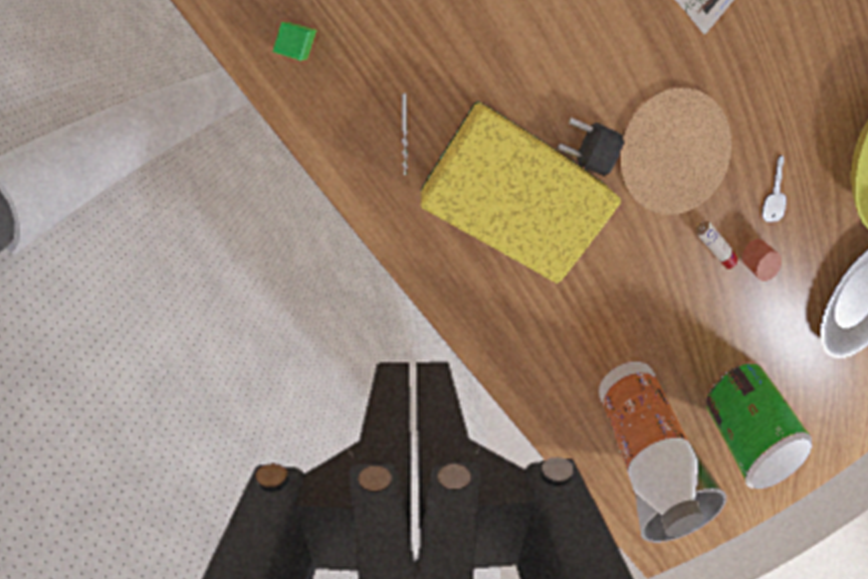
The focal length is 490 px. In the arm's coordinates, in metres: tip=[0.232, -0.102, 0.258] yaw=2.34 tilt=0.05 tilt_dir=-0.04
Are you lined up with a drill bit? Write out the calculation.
Drill bit: pixel (404, 129)
Where the gripper would land: (420, 126)
Error right in the picture ≈ -0.010 m
Error up in the picture ≈ -0.002 m
Picture right, in the arm's axes = (cos(yaw), sin(yaw)) = (cos(2.34), sin(2.34)) = (-0.696, 0.718)
Picture up, in the arm's axes = (-sin(yaw), cos(yaw)) = (-0.718, -0.696)
Move = error right * picture right + error up * picture up = -0.010 * (-0.696, 0.718) + (-0.002) * (-0.718, -0.696) = (0.008, -0.006) m
New position = tip + move = (0.232, -0.102) + (0.008, -0.006) = (0.240, -0.108) m
Distance to move = sqrt(0.008^2 + (-0.006)^2) = 0.010 m
Lined up (within 0.02 m)? 0.010 < 0.02, so yes
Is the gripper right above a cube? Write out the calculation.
Cube: pixel (294, 41)
Where the gripper would land: (420, 126)
Error right in the picture ≈ -0.075 m
Error up in the picture ≈ 0.062 m
Picture right, in the arm's axes = (cos(yaw), sin(yaw)) = (cos(2.34), sin(2.34)) = (-0.696, 0.718)
Picture up, in the arm's axes = (-sin(yaw), cos(yaw)) = (-0.718, -0.696)
Move = error right * picture right + error up * picture up = -0.075 * (-0.696, 0.718) + 0.062 * (-0.718, -0.696) = (0.008, -0.097) m
New position = tip + move = (0.232, -0.102) + (0.008, -0.097) = (0.240, -0.199) m
Distance to move = sqrt(0.008^2 + (-0.097)^2) = 0.097 m
Lined up (within 0.02 m)? 0.097 >= 0.02, so no
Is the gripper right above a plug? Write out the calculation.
Plug: pixel (595, 147)
Where the gripper would land: (420, 126)
Error right in the picture ≈ 0.115 m
Error up in the picture ≈ -0.009 m
Picture right, in the arm's axes = (cos(yaw), sin(yaw)) = (cos(2.34), sin(2.34)) = (-0.696, 0.718)
Picture up, in the arm's axes = (-sin(yaw), cos(yaw)) = (-0.718, -0.696)
Move = error right * picture right + error up * picture up = 0.115 * (-0.696, 0.718) + (-0.009) * (-0.718, -0.696) = (-0.074, 0.089) m
New position = tip + move = (0.232, -0.102) + (-0.074, 0.089) = (0.158, -0.013) m
Distance to move = sqrt((-0.074)^2 + 0.089^2) = 0.116 m
Lined up (within 0.02 m)? 0.116 >= 0.02, so no
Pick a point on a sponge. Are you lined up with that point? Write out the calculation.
Sponge: pixel (517, 194)
Where the gripper would land: (420, 126)
Error right in the picture ≈ 0.061 m
Error up in the picture ≈ -0.037 m
Picture right, in the arm's axes = (cos(yaw), sin(yaw)) = (cos(2.34), sin(2.34)) = (-0.696, 0.718)
Picture up, in the arm's axes = (-sin(yaw), cos(yaw)) = (-0.718, -0.696)
Move = error right * picture right + error up * picture up = 0.061 * (-0.696, 0.718) + (-0.037) * (-0.718, -0.696) = (-0.016, 0.070) m
New position = tip + move = (0.232, -0.102) + (-0.016, 0.070) = (0.216, -0.032) m
Distance to move = sqrt((-0.016)^2 + 0.070^2) = 0.072 m
Lined up (within 0.02 m)? 0.072 >= 0.02, so no
